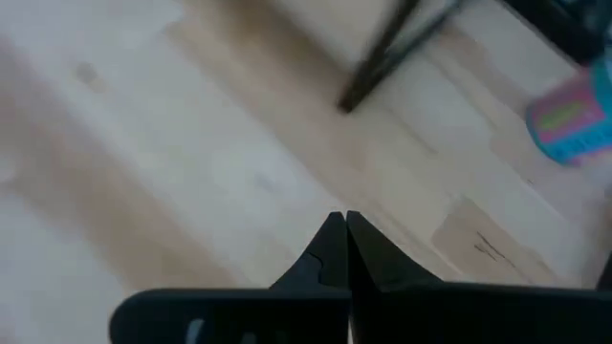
**Question:** Need depth of the shelf leg located at (383, 57) from the camera.
**Answer:** Approximately 193 mm.

**Question:** Which one is closer up, the surface at (410, 273) or the blue can located at (572, 120)?
**Answer:** The surface at (410, 273).

**Question:** Straight-line distance, the shelf leg located at (383, 57) to the blue can located at (572, 120)?
**Answer:** Approximately 129 mm.

